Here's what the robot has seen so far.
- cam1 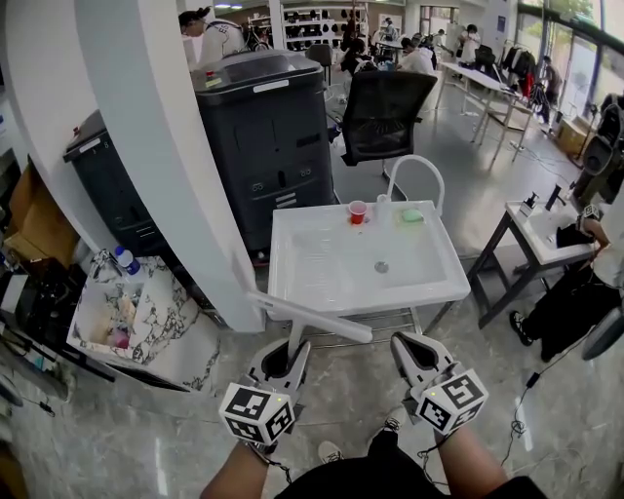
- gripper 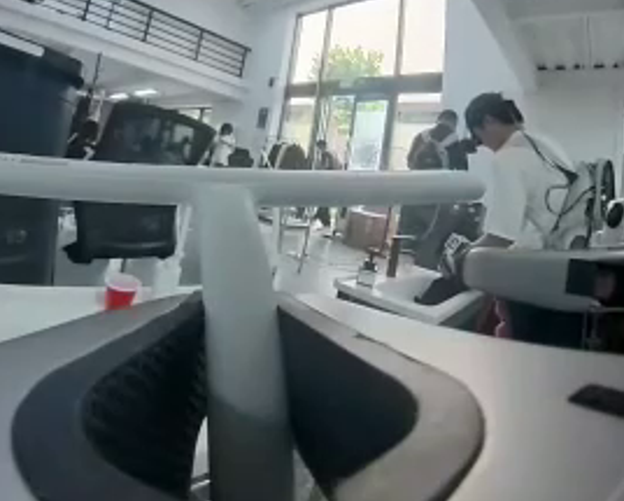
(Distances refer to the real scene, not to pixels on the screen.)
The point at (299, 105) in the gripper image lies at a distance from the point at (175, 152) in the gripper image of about 5.27m.
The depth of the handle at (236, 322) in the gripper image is 0.10m.
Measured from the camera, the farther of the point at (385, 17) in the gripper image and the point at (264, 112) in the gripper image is the point at (264, 112) in the gripper image.
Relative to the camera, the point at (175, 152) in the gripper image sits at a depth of 1.22m.
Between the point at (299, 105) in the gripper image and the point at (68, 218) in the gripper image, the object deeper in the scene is the point at (299, 105) in the gripper image.
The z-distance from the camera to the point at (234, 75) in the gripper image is 6.39m.
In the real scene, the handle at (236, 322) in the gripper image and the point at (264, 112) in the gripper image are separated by 6.70m, point to point.
